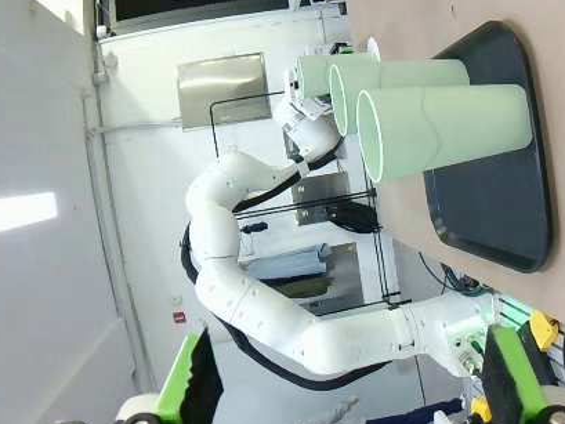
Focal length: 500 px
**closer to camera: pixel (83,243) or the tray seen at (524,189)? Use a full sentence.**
Of pixel (83,243) and the tray seen at (524,189), the shallower in depth is the tray seen at (524,189).

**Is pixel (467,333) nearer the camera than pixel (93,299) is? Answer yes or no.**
Yes

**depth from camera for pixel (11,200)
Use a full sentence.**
Looking through the camera, pixel (11,200) is about 2.70 m away.

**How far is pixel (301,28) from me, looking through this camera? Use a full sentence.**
In this image, the depth of pixel (301,28) is roughly 4.30 m.

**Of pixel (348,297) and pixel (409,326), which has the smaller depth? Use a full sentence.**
Checking pixel (348,297) against pixel (409,326), the one with less depth is pixel (409,326).

